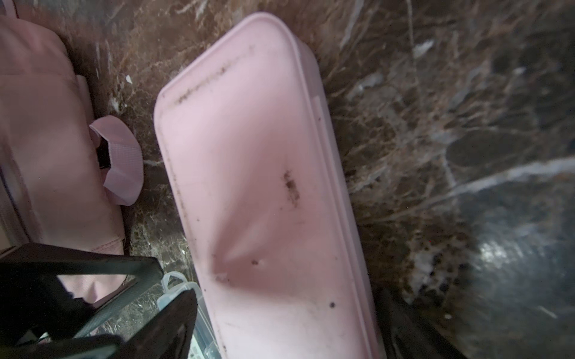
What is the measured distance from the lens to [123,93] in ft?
0.54

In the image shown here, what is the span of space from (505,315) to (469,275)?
0.057 feet

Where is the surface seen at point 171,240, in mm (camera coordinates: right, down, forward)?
(-97, 43, 171)

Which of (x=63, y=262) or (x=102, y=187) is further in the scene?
(x=102, y=187)

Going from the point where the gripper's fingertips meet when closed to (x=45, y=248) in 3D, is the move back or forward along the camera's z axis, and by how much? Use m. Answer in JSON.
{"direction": "forward", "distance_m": 0.026}

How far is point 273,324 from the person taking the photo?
0.291 feet

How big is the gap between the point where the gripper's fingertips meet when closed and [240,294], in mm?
20

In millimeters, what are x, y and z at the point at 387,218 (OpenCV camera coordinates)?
(45, 14, 89)

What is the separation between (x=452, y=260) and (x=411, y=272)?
1.6 centimetres

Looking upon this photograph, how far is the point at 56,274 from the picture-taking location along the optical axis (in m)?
0.12

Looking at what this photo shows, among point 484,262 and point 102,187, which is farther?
point 102,187

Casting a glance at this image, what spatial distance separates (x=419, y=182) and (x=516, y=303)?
0.173 feet

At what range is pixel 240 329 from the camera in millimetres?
100

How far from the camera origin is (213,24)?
11.4 centimetres

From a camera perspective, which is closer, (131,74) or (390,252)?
(390,252)

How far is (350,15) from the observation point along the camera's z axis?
8.3 cm

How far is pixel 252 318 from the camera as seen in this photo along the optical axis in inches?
3.72

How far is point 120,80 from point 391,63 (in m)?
0.20

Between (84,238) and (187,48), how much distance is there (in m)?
0.16

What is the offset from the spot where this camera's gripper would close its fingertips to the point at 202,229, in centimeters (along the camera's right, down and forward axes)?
(-4.0, -3.0, 0.7)

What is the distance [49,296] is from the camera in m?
0.12

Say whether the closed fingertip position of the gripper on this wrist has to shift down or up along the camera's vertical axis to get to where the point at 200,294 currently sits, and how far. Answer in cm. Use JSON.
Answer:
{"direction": "down", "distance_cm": 2.9}

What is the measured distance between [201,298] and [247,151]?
13.0 centimetres

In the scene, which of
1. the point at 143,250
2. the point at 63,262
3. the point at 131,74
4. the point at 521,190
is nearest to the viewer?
the point at 521,190

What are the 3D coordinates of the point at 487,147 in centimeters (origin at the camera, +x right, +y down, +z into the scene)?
(7.1, -1.3, 7.0)

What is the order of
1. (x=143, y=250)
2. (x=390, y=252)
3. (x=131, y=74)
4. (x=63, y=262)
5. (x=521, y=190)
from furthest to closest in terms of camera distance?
1. (x=143, y=250)
2. (x=131, y=74)
3. (x=63, y=262)
4. (x=390, y=252)
5. (x=521, y=190)

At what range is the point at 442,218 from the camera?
80 millimetres
